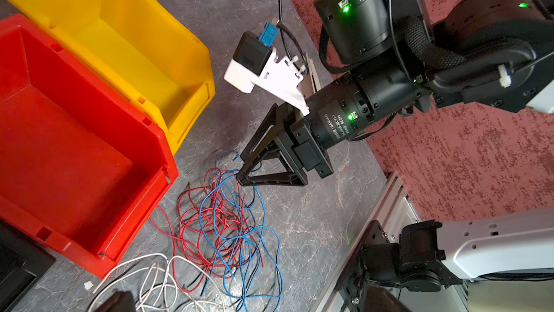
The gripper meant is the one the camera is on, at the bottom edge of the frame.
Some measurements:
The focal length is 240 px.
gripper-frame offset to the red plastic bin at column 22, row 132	Left by 8.6 in, up by 0.3 in, forward by 6.2 in.
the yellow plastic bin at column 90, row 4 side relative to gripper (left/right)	Left.
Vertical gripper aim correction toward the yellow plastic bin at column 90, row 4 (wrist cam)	Up.
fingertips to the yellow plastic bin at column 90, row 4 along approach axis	10.3 in.
